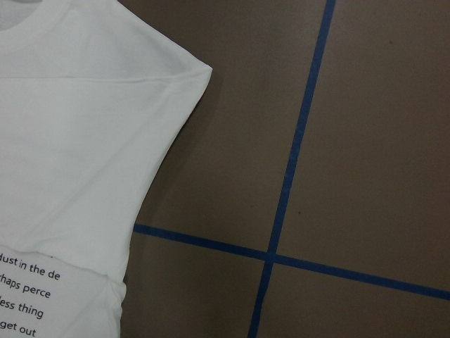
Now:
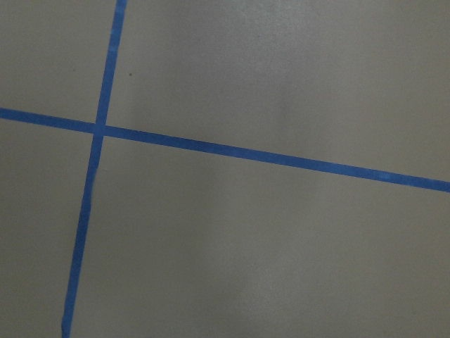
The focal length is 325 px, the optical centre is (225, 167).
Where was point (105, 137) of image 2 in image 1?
[274, 264]
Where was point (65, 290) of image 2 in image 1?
out of view
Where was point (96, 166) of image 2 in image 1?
[266, 288]
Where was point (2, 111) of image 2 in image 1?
[189, 238]
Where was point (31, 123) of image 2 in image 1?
[213, 249]
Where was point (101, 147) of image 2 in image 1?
[271, 272]
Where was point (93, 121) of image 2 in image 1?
[266, 250]
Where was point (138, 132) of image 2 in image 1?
[303, 261]
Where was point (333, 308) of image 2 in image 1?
out of view
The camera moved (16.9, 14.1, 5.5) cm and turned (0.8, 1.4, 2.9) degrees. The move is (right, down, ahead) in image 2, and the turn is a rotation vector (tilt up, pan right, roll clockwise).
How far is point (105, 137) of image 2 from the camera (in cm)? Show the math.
Match in image 1: (274, 264)
Lens distortion: small
Without the rotation = (274, 264) rotated by (-0.8, -1.4, -2.9) degrees = (271, 266)
Parallax in x = 271 - 105 = 166 px
Pixels from centre = 271 - 225 = 46 px
Depth = (focal length * move right - pixels from centre * move ahead) / parallax = (325 * 16.9 - 46 * 5.5) / 166 = (5492.5 - 253) / 166 = 5239.5 / 166 = 31.6 cm
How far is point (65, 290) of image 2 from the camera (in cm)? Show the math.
Match in image 1: out of view, so can't triangulate
Depth ~ 31.4 cm
